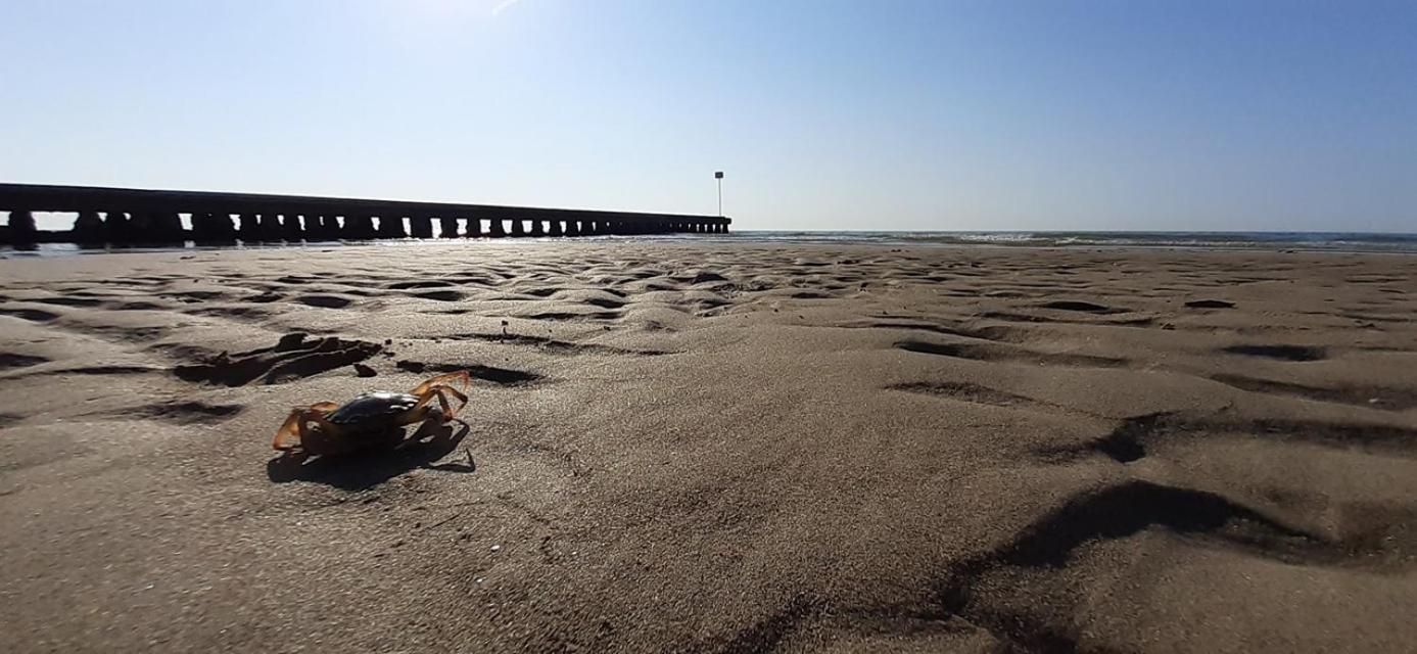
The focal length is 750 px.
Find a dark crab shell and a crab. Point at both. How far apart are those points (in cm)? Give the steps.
Dark crab shell: at (373, 410), depth ≈ 33.3 cm
Crab: at (370, 417), depth ≈ 33.1 cm
Offset across the image ≈ 0.3 cm
Depth offset = 33.3 - 33.1 = 0.2 cm
Distance = sqrt(offset across the image^2 + depth offset^2) = sqrt(0.3^2 + 0.2^2) = 0.4 cm
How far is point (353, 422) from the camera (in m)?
0.328
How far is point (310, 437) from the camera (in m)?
0.330
